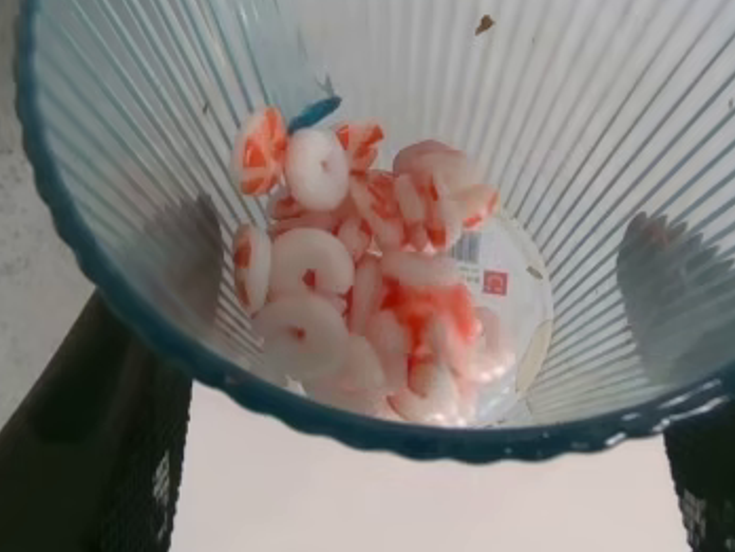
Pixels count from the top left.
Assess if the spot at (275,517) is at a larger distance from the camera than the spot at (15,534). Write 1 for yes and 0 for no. 1
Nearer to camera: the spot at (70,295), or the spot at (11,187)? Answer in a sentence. In the depth comparison of the spot at (70,295) and the spot at (11,187), the closer one is the spot at (11,187).
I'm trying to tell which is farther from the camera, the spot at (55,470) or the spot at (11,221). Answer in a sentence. From the camera's viewpoint, the farther of the spot at (55,470) and the spot at (11,221) is the spot at (11,221).
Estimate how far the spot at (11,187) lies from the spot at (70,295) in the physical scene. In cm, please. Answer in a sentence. The distance from the spot at (70,295) to the spot at (11,187) is 8.7 centimetres.
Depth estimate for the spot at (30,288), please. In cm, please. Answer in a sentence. Relative to the camera, the spot at (30,288) sits at a depth of 34.2 centimetres.
